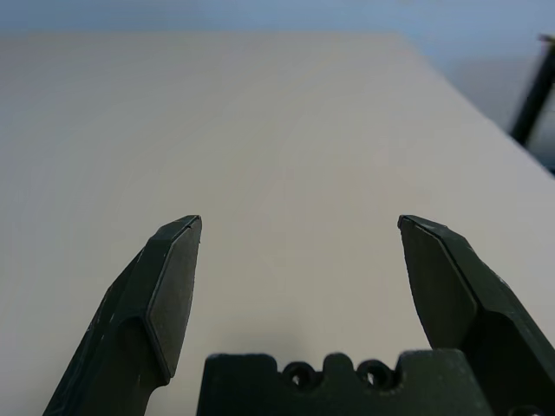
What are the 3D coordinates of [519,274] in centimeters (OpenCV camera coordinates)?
(16.6, 4.5, 22.3)

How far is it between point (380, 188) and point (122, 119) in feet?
0.995

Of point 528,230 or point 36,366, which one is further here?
point 528,230

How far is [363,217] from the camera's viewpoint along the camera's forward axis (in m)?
0.268

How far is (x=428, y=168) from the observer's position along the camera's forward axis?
1.036 ft

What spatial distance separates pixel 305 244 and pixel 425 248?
5.73 inches

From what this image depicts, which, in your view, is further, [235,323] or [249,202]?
[249,202]

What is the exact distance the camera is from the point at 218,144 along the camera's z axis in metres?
0.352

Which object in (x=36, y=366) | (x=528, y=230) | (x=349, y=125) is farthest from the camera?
(x=349, y=125)

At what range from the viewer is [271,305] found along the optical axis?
0.685ft

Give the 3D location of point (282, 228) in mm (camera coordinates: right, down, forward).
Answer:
(9, 16, 259)

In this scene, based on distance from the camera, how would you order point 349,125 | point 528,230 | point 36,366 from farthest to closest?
point 349,125 → point 528,230 → point 36,366

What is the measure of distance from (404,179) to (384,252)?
0.093 meters

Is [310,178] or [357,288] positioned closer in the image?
[357,288]

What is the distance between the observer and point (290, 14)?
24.70 inches

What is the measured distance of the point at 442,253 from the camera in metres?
0.094

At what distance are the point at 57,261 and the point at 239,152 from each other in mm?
180

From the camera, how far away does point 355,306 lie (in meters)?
0.207

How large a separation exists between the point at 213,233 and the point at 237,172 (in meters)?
0.076

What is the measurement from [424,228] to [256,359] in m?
0.070

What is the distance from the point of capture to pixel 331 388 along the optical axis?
5.7 centimetres

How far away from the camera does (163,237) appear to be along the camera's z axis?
100mm

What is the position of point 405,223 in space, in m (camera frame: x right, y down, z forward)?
(0.047, 0.006, 0.117)
